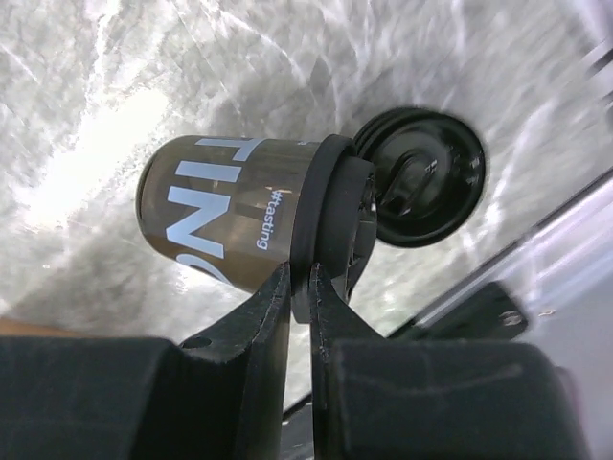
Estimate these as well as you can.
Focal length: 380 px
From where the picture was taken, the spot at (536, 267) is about 13.2 inches away.
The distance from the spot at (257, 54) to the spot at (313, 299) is 7.3 inches.
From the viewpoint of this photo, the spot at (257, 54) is 9.2 inches away.
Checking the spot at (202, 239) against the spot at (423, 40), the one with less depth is the spot at (202, 239).
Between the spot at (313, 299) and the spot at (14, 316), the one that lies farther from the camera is the spot at (14, 316).
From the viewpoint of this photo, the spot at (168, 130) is 9.8 inches away.
